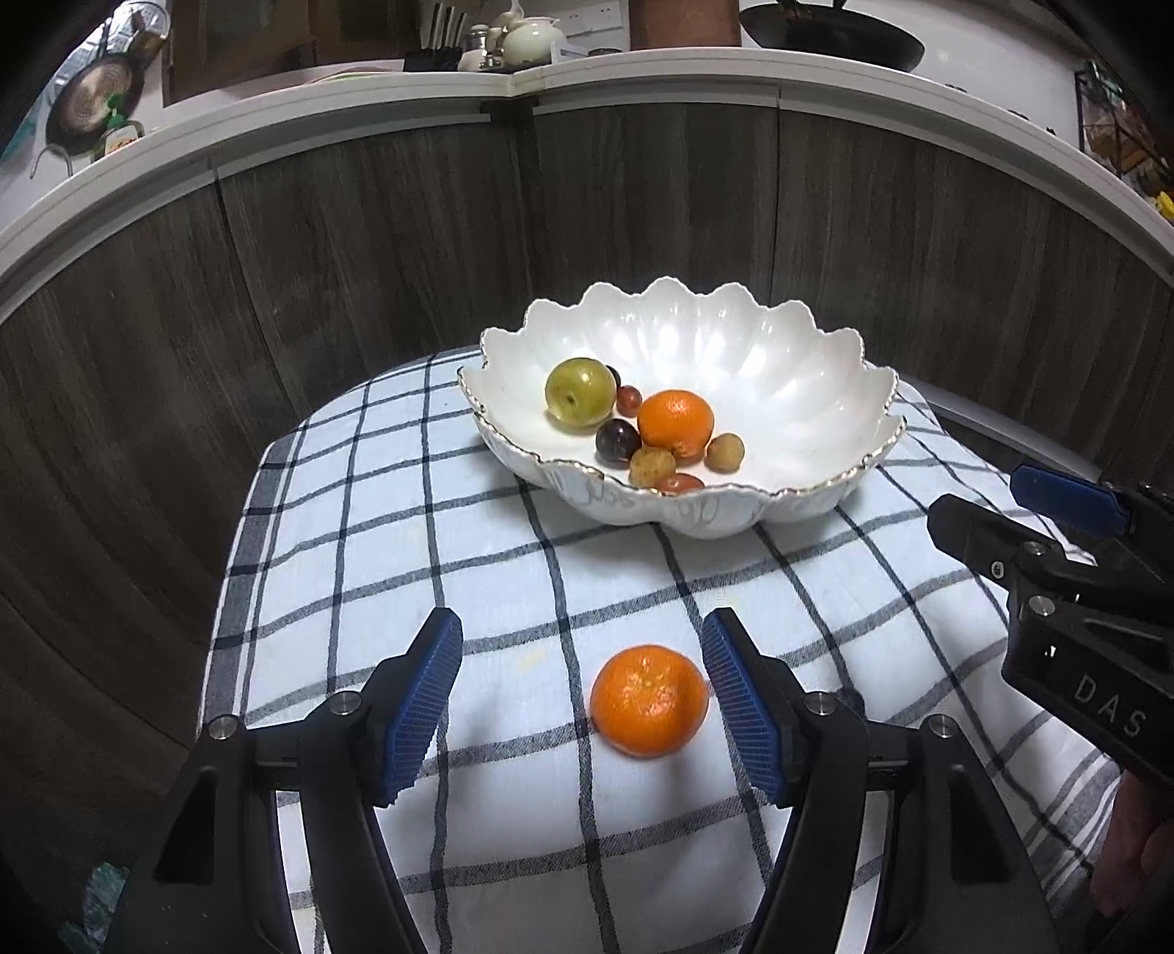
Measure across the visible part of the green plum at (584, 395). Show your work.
Physical size ≈ 4.8 cm
Endpoints: (544, 395), (616, 395)
Size in pixels = 616 − 544 = 72 px
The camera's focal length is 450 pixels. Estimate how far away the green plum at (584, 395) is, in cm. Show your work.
Distance = focal length × physical size / size in pixels = 450 × 4.8 / 72 = 30.0 cm
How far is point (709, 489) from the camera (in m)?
0.169
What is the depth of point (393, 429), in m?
0.345
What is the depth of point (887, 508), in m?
0.242
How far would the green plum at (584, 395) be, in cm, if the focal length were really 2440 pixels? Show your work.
Distance = focal length × physical size / size in pixels = 2440 × 4.8 / 72 = 162.7 cm
